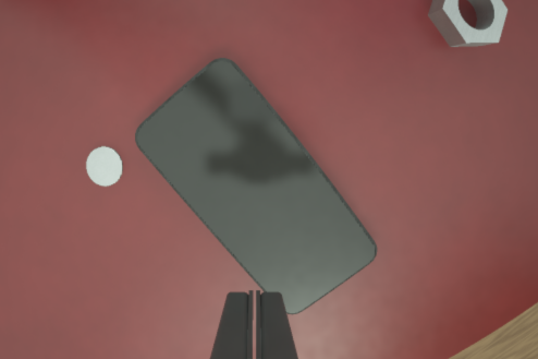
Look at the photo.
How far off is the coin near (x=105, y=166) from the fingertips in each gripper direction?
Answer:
8.7 cm left, 2.4 cm up, 10.6 cm forward
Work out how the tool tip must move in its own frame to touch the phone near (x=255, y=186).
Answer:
0.0 cm right, 1.4 cm up, 9.8 cm forward
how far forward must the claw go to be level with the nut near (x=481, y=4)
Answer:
9.6 cm
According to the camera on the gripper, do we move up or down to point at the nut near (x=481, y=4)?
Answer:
up
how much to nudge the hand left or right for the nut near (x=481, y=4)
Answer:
13.0 cm right
